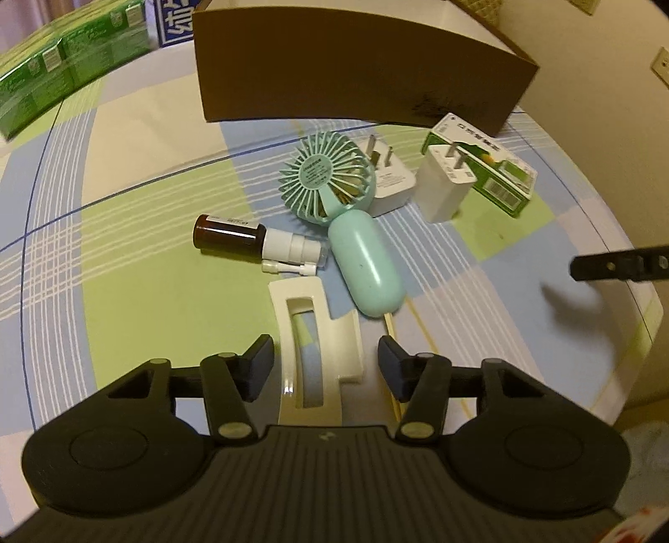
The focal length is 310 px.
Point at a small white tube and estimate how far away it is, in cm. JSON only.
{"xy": [289, 267], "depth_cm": 20.4}
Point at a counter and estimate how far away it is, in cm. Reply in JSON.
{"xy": [138, 293], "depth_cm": 18.6}
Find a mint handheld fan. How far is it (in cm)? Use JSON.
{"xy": [339, 217], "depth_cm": 19.4}
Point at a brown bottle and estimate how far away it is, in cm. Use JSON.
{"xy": [228, 234], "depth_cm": 19.1}
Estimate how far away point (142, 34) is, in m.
0.30
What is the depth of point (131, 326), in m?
0.17
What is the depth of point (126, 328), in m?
0.17
